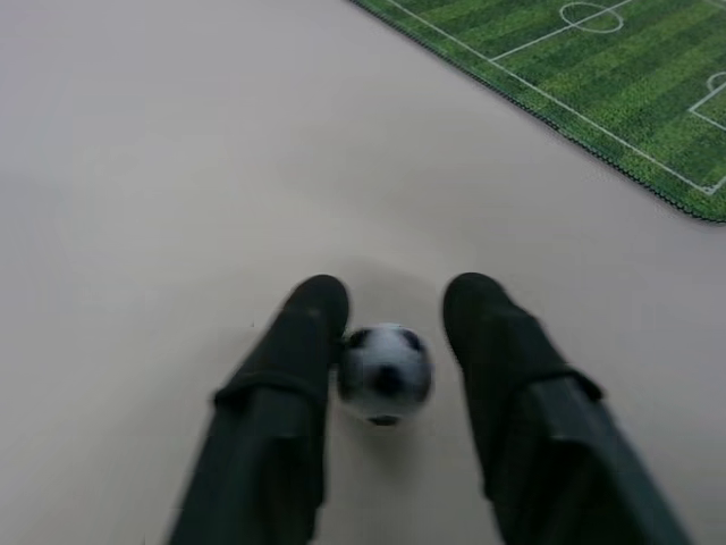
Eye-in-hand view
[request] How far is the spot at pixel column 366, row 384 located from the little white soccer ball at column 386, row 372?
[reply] 0.5 cm
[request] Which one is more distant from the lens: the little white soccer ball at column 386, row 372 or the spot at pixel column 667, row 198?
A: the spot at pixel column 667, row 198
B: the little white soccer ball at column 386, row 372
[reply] A
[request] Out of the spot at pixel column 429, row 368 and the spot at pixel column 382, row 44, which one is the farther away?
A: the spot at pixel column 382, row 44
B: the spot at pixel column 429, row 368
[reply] A
